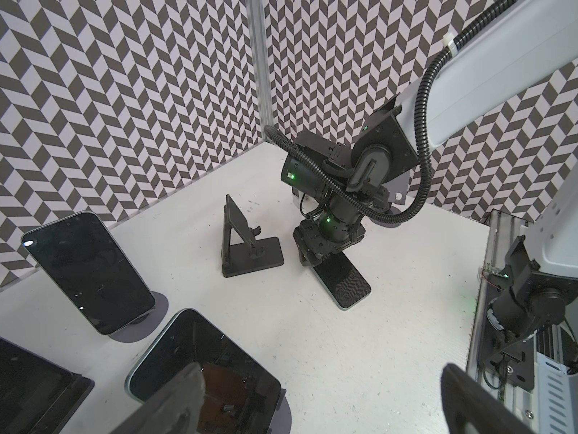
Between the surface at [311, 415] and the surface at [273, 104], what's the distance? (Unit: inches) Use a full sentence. A straight line from the surface at [311, 415] to the surface at [273, 104] would be 31.1 in long.
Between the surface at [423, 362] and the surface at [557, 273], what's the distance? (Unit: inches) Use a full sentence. A straight line from the surface at [423, 362] to the surface at [557, 273] would be 8.0 in long.
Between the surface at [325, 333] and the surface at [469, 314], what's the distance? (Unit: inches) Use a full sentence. A straight line from the surface at [325, 333] to the surface at [469, 314] would be 9.8 in long.
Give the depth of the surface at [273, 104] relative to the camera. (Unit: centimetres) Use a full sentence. Looking through the camera, the surface at [273, 104] is about 82.9 cm away.
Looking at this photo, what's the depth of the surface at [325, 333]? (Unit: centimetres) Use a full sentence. Relative to the camera, the surface at [325, 333] sits at a depth of 36.9 cm.
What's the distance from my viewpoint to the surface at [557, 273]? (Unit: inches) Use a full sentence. The distance from the camera to the surface at [557, 273] is 10.2 in.
